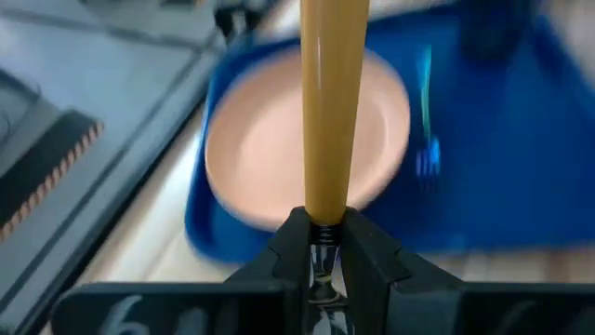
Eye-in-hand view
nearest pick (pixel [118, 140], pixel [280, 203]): pixel [280, 203]
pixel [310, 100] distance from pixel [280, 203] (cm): 27.1
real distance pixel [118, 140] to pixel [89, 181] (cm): 29.2
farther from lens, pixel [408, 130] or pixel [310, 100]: pixel [408, 130]
